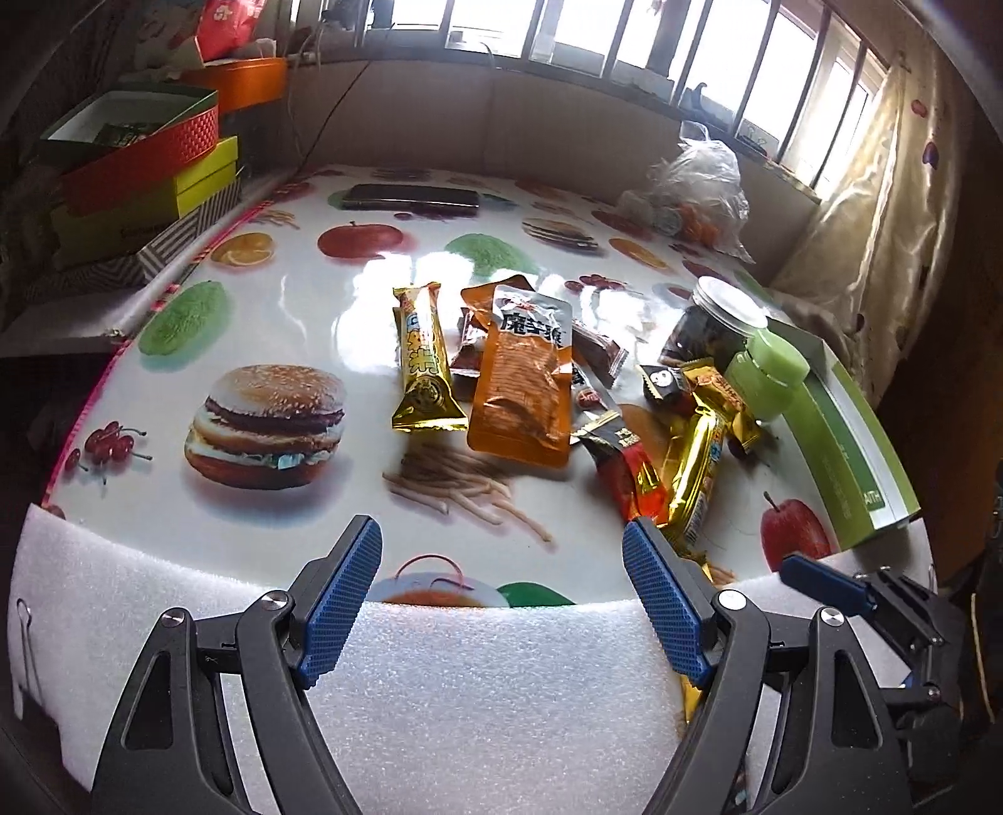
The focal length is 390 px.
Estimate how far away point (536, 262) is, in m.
0.344
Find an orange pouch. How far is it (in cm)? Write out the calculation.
Position in the image: (524, 383)
Opposite edges: (481, 367), (569, 383)
Size in pixels = √((569 - 481)² + (383 - 367)²) = 89 px
Physical size ≈ 5.1 cm
Distance = focal length × physical size / size in pixels = 390 × 5.1 / 89 = 22.3 cm
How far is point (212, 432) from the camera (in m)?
0.166
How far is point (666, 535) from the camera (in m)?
0.166
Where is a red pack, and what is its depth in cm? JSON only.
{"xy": [634, 477], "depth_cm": 18.4}
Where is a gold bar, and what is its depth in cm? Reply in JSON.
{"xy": [424, 364], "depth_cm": 19.3}
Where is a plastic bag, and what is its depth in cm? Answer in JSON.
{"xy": [696, 182], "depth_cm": 44.9}
